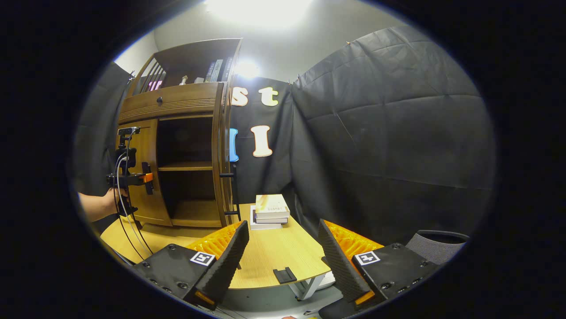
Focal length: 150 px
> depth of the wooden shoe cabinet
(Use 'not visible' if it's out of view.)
26.3 inches
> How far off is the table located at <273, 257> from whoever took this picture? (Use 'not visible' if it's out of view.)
17.7 inches
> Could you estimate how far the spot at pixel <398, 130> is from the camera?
15.6 inches
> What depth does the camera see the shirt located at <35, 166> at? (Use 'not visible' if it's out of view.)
not visible
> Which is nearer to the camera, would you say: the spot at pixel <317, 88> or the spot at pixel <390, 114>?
the spot at pixel <390, 114>
